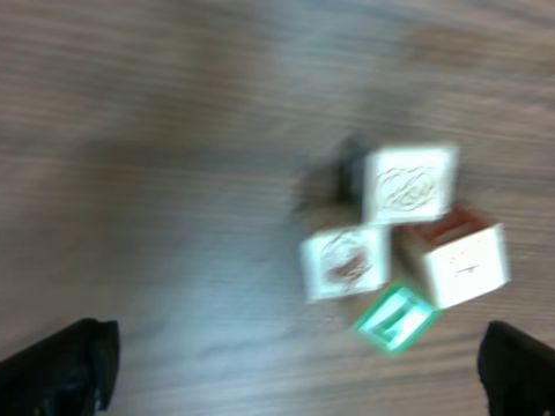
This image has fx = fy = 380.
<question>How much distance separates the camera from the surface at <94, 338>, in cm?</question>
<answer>8.8 centimetres from the camera.</answer>
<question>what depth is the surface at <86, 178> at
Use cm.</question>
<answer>Close to 15.8 centimetres.</answer>
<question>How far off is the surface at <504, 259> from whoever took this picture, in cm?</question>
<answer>About 19.1 centimetres.</answer>
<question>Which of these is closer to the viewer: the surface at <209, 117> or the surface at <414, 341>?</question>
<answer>Going with the surface at <209, 117>.</answer>
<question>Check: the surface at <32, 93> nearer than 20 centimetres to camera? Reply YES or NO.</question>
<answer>YES</answer>
